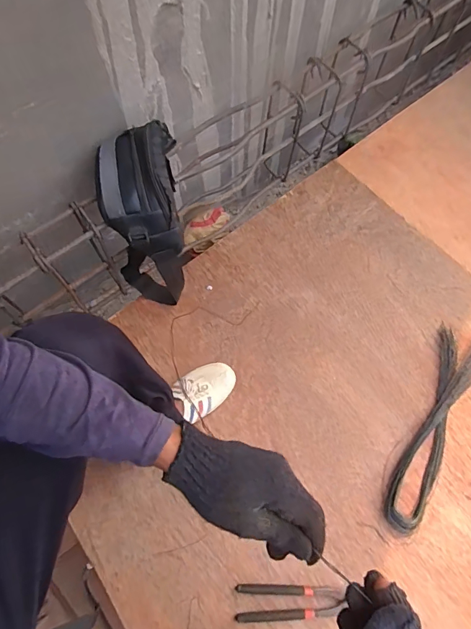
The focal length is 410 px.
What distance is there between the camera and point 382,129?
3.902 ft

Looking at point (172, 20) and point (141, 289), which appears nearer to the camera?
point (172, 20)

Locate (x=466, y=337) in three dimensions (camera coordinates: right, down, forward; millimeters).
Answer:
(513, 52, 906)

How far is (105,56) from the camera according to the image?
0.672 m

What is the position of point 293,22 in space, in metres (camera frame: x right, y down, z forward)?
(0.124, -0.624, 0.873)

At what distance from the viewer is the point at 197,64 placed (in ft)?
2.534

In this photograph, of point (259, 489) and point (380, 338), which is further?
point (380, 338)

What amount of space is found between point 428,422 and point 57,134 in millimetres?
860

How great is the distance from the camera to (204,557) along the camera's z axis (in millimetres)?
743

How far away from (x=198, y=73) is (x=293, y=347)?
23.07 inches

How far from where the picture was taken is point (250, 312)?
3.067ft

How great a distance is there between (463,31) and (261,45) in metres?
0.789

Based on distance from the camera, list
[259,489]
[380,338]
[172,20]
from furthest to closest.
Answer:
1. [380,338]
2. [172,20]
3. [259,489]

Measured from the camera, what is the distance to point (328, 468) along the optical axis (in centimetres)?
80.7

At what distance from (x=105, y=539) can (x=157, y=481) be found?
0.137 meters

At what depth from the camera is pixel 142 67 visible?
716 millimetres

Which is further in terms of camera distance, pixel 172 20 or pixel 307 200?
pixel 307 200

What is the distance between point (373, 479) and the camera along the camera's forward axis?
2.593 feet

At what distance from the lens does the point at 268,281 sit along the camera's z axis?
3.199 ft

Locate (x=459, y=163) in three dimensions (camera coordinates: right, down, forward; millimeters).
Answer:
(607, -409, 1105)

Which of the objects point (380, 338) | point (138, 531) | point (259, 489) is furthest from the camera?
point (380, 338)

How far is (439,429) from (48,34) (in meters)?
0.950

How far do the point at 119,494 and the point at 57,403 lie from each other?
1.755 feet
